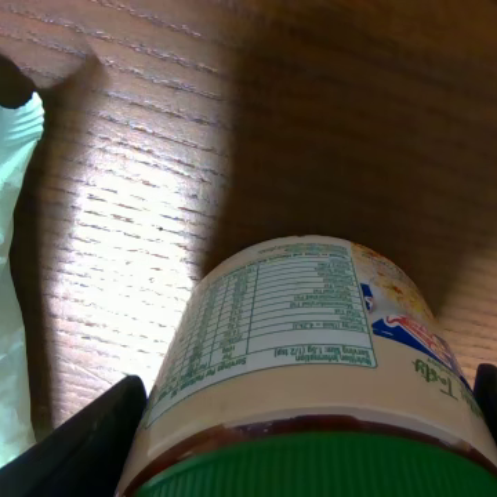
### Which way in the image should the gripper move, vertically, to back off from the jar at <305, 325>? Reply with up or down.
down

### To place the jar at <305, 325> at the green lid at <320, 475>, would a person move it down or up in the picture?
down

